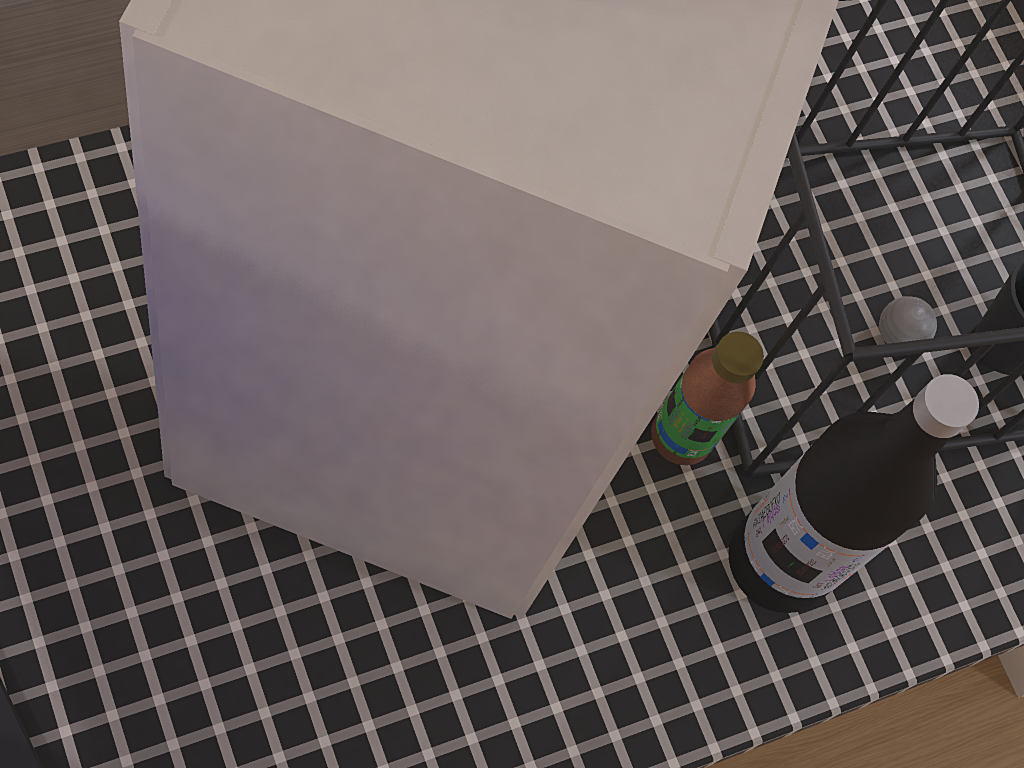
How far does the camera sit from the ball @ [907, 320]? The camera is 121.9 cm from the ball @ [907, 320].
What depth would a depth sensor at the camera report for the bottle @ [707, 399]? Maybe 109.3 cm.
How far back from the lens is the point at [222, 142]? 69.2 cm from the camera.
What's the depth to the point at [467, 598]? Depth: 112.5 cm.
